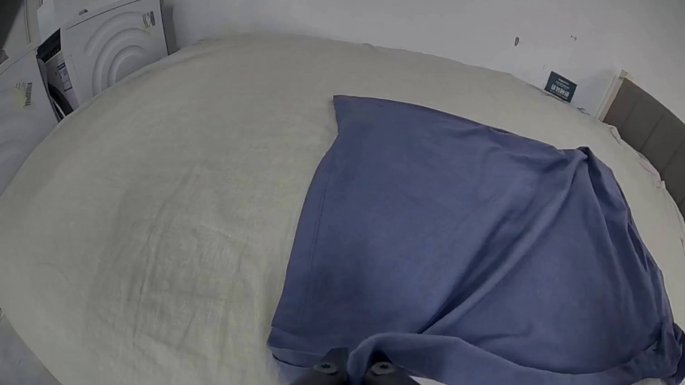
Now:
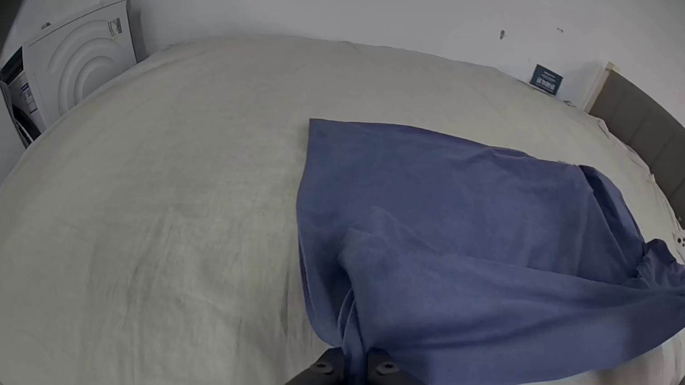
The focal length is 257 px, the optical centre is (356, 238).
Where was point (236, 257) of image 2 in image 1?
[251, 199]
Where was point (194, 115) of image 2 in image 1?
[224, 97]
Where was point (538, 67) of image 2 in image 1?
[552, 74]
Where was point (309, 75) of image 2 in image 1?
[329, 70]
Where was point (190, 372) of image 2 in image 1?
[193, 286]
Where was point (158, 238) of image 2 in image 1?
[184, 184]
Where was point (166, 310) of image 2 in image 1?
[183, 237]
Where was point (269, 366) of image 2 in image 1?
[264, 283]
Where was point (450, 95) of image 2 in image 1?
[459, 92]
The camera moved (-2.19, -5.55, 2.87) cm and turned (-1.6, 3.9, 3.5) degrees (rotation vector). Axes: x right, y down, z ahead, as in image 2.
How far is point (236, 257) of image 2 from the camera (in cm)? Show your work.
In image 1: (251, 199)
Lens distortion: too large to triangulate
Depth by eye ~ 20.7 cm
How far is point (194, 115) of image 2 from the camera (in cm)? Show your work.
In image 1: (224, 97)
Lens distortion: too large to triangulate
Depth by eye ~ 33.2 cm
